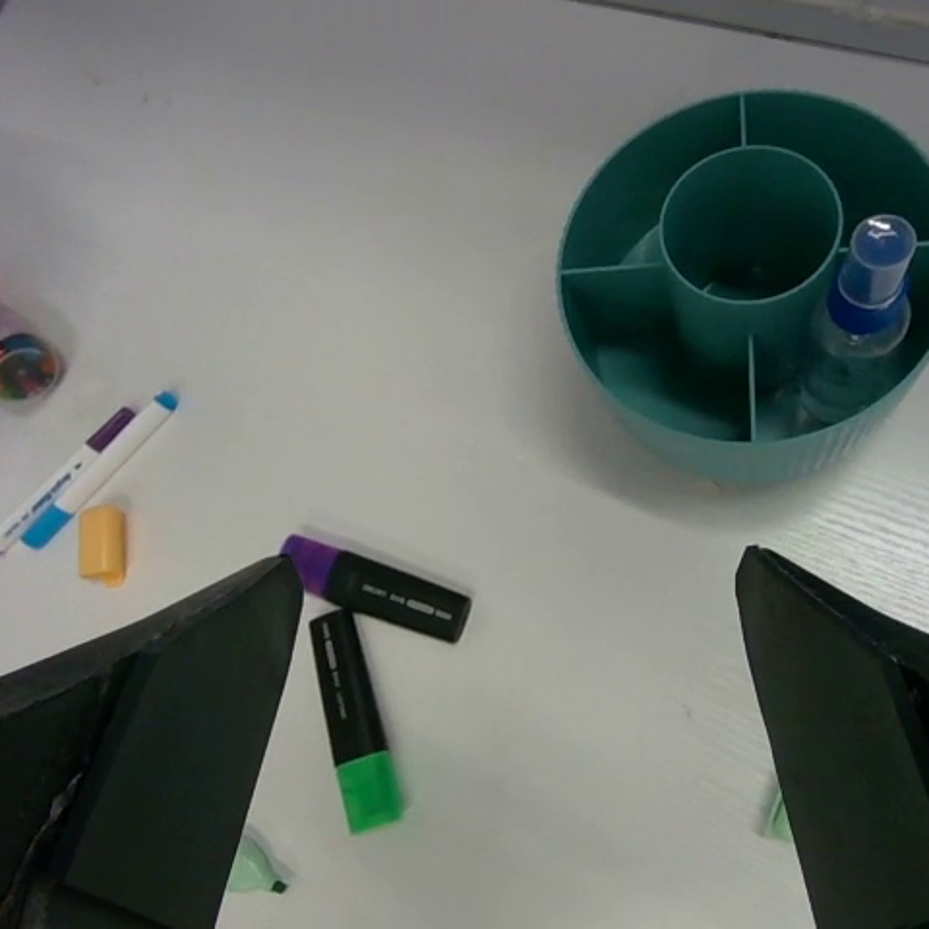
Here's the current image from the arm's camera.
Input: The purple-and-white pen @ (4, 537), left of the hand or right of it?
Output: left
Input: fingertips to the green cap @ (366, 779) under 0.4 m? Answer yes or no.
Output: yes
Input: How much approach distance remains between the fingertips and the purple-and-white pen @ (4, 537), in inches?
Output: 7.1 in
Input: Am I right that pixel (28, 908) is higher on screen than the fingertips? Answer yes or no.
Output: no
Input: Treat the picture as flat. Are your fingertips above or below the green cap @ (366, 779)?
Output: above
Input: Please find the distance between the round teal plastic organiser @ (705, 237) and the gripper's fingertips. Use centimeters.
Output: 21.8 cm
